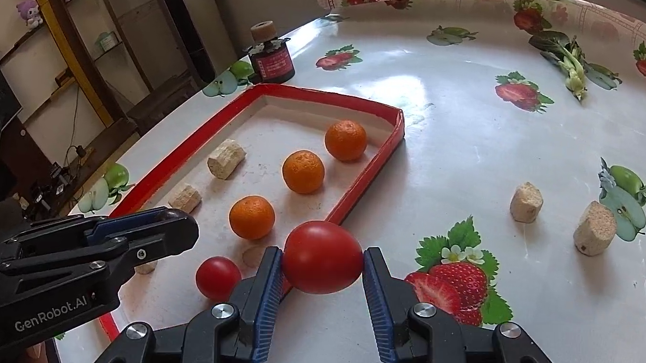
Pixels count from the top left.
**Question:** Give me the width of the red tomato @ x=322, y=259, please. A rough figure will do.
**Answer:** 32 mm

